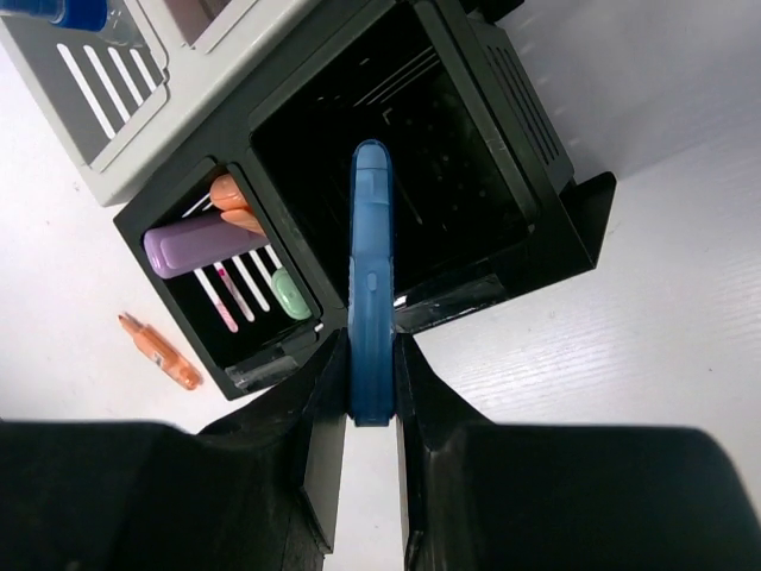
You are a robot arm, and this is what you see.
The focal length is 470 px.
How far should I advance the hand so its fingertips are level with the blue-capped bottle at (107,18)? Roughly 0.130 m.
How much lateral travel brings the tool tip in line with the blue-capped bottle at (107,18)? 0.116 m left.
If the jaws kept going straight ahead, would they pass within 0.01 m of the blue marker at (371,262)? No.
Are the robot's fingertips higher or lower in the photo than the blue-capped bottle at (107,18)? Lower.
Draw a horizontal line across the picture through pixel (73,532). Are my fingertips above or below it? Above.
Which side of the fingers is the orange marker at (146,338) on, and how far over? 0.243 m left.
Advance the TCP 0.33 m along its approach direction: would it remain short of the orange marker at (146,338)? No.
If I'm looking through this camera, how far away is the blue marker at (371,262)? Roughly 0.134 m.
